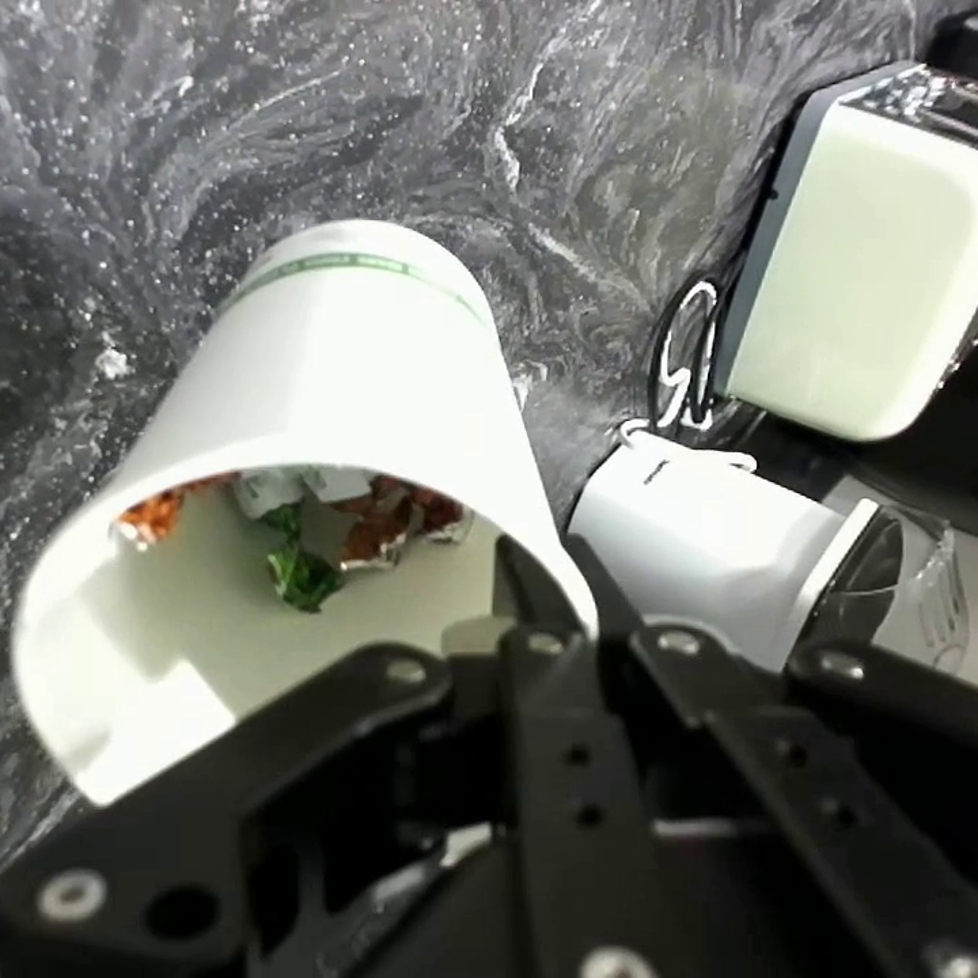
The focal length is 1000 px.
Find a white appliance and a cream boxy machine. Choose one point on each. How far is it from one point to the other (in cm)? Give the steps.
White appliance: pixel (694, 545), depth ≈ 74.1 cm
Cream boxy machine: pixel (891, 270), depth ≈ 77.0 cm
Gap across the image ≈ 26.5 cm
Depth gap = 77.0 - 74.1 = 2.9 cm
Straight-line distance = sqrt(gap across the image^2 + depth gap^2) = sqrt(26.5^2 + 2.9^2) = 26.7 cm
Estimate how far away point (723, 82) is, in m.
0.638
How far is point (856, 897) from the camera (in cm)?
7.6
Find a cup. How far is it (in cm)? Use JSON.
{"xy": [355, 379], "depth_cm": 14.7}
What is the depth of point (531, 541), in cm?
13.4
